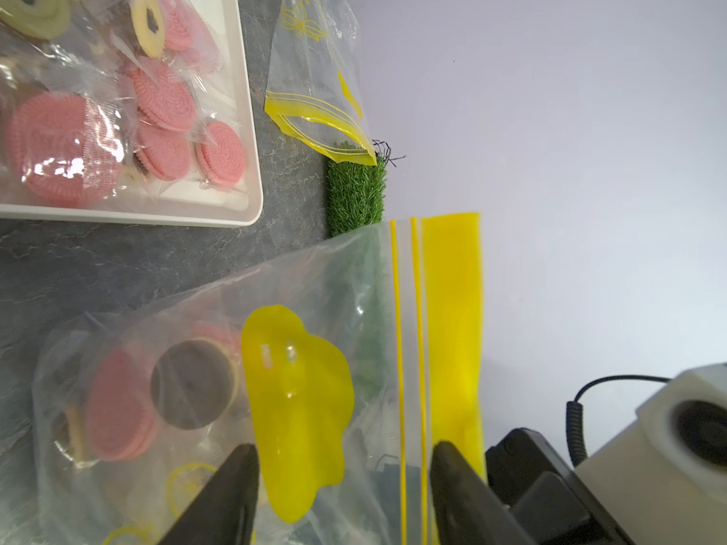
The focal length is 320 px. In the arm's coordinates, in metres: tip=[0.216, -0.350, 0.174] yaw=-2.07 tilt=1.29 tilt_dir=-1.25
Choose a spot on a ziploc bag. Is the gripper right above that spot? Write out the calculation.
Ziploc bag: at (313, 105)
Going straight down, the gripper lands at: (46, 435)
Gap right in the image ≈ 0.149 m
Gap up in the image ≈ 0.295 m
Image right, in the arm's axes = (cos(yaw), sin(yaw)) = (cos(-2.07), sin(-2.07)) = (-0.479, -0.878)
Image up, in the arm's axes = (-sin(yaw), cos(yaw)) = (0.878, -0.479)
Move = gap right * image right + gap up * image up = 0.149 * (-0.479, -0.878) + 0.295 * (0.878, -0.479) = (0.188, -0.272) m
Target = tip + move = (0.216, -0.350) + (0.188, -0.272) = (0.404, -0.622) m
Length of the move = sqrt(0.188^2 + (-0.272)^2) = 0.331 m
Lined up (within 0.02 m)? 0.331 >= 0.02, so no
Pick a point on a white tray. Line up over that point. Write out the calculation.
White tray: at (187, 204)
Going straight down, the gripper lands at: (46, 435)
Gap right in the image ≈ 0.046 m
Gap up in the image ≈ 0.135 m
Image right, in the arm's axes = (cos(yaw), sin(yaw)) = (cos(-2.07), sin(-2.07)) = (-0.479, -0.878)
Image up, in the arm's axes = (-sin(yaw), cos(yaw)) = (0.878, -0.479)
Move = gap right * image right + gap up * image up = 0.046 * (-0.479, -0.878) + 0.135 * (0.878, -0.479) = (0.096, -0.105) m
Target = tip + move = (0.216, -0.350) + (0.096, -0.105) = (0.312, -0.455) m
Length of the move = sqrt(0.096^2 + (-0.105)^2) = 0.142 m
Lined up before the move (within 0.02 m)? 0.142 >= 0.02, so no
